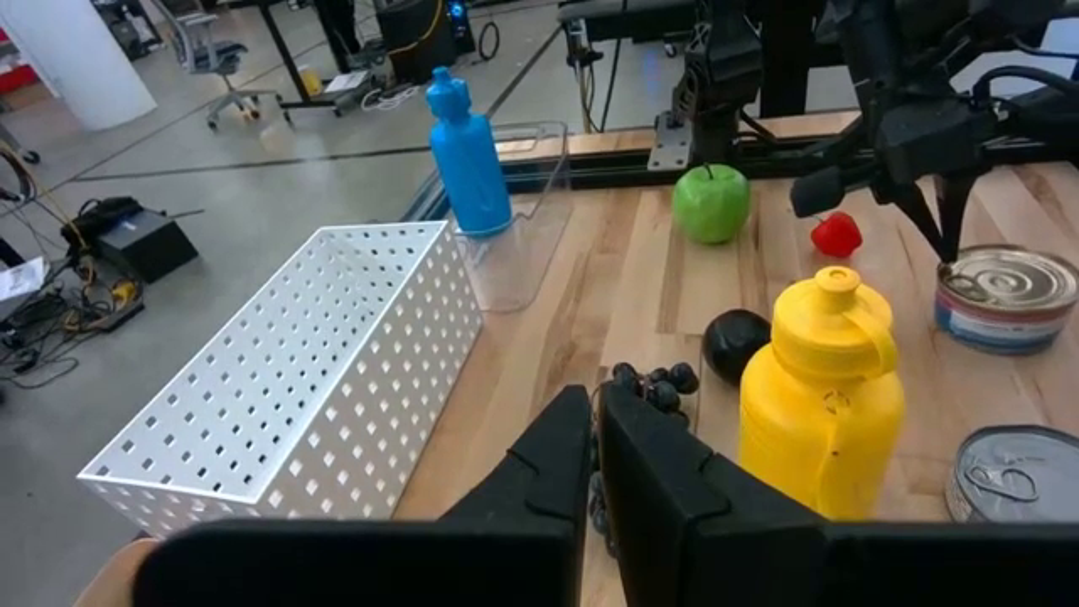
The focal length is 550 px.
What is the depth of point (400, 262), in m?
0.525
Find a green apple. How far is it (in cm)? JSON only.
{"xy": [710, 201], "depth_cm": 54.9}
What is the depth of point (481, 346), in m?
0.535
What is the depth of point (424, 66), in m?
4.343
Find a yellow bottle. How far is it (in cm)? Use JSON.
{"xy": [821, 390], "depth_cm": 23.8}
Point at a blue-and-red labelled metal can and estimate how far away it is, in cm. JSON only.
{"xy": [1009, 285], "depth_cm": 40.4}
